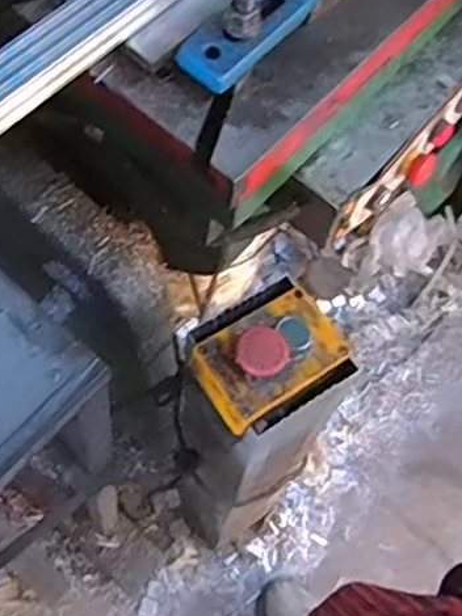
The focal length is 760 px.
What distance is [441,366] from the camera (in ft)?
4.788

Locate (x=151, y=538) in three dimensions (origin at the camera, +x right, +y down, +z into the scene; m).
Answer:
(-0.131, 0.365, 1.285)

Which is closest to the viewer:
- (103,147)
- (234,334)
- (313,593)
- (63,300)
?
(234,334)

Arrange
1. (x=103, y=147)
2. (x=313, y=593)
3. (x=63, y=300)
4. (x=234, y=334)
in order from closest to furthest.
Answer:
(x=234, y=334) < (x=103, y=147) < (x=63, y=300) < (x=313, y=593)

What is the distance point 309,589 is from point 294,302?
810 millimetres

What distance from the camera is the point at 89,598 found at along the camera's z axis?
1.251 m

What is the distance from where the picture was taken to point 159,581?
1.276m

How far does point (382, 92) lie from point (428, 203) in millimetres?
736

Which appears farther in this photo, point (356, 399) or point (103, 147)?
point (356, 399)

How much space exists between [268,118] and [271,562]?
34.91 inches

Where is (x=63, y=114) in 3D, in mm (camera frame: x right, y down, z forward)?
(-166, -193, 730)

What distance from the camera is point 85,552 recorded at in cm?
125.6

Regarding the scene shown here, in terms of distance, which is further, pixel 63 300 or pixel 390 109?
pixel 63 300

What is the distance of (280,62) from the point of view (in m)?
0.630

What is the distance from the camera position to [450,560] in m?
1.360

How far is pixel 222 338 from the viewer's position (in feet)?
2.027

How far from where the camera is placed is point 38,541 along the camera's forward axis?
4.120 ft

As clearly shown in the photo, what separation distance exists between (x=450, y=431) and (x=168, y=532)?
0.530 metres

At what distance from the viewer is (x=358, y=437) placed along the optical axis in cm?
139.3

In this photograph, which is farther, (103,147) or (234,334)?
(103,147)

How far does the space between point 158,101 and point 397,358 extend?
94.7cm

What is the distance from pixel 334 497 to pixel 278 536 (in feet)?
0.384

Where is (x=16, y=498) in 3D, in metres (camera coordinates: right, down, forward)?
(-0.342, 0.297, 1.237)
